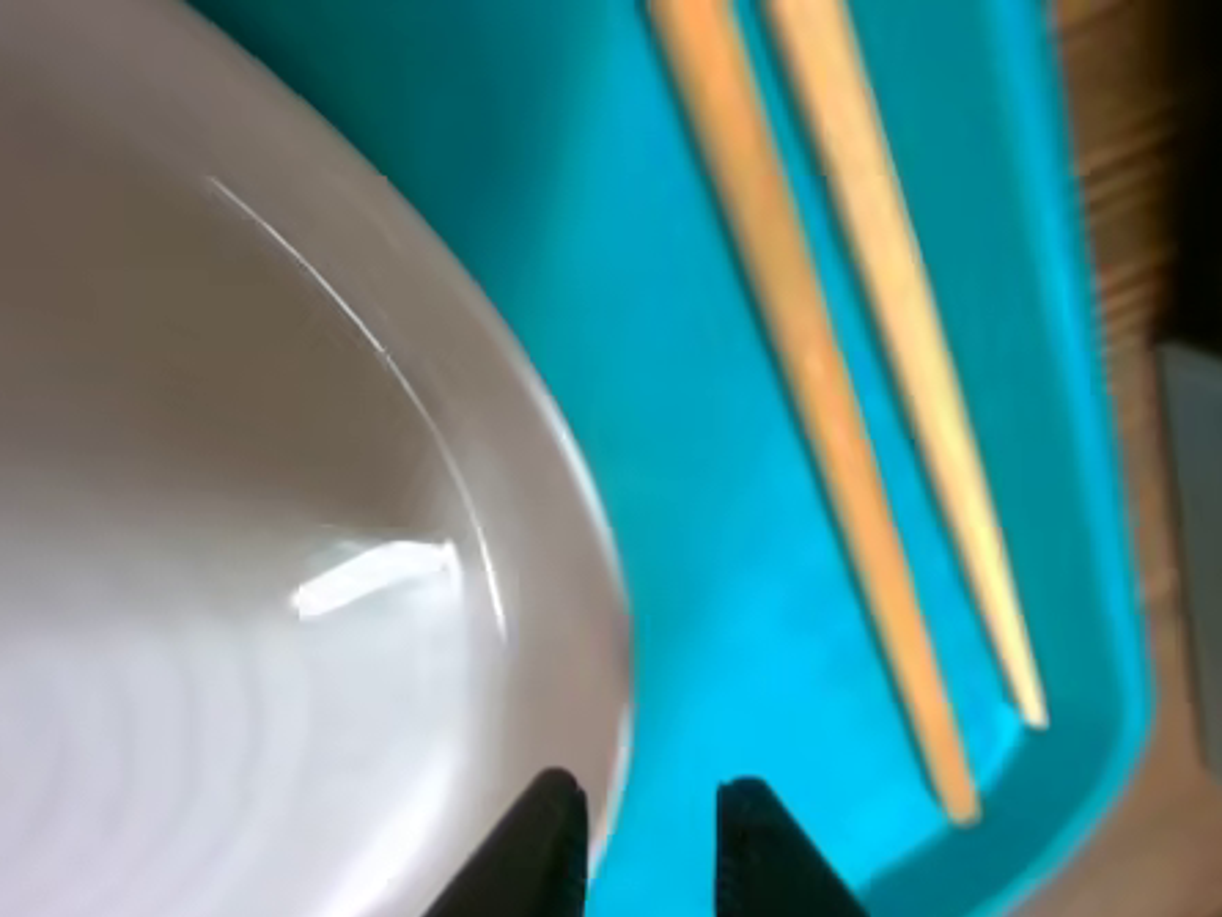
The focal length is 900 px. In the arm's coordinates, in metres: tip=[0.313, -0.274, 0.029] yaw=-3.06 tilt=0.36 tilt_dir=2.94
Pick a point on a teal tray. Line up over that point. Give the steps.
Teal tray: at (501, 100)
Where the gripper would land: (573, 641)
Error right in the image ~ -0.004 m
Error up in the image ~ 0.066 m
Image right, in the arm's axes = (cos(yaw), sin(yaw)) = (cos(-3.06), sin(-3.06)) = (-0.997, -0.082)
Image up, in the arm's axes = (-sin(yaw), cos(yaw)) = (0.082, -0.997)
Move = error right * image right + error up * image up = -0.004 * (-0.997, -0.082) + 0.066 * (0.082, -0.997) = (0.009, -0.065) m
Target = tip + move = (0.313, -0.274) + (0.009, -0.065) = (0.322, -0.339) m
Distance to move = sqrt(0.009**2 + (-0.065)**2) = 0.066 m
Already lined up (within 0.02 m)? 0.066 >= 0.02, so no
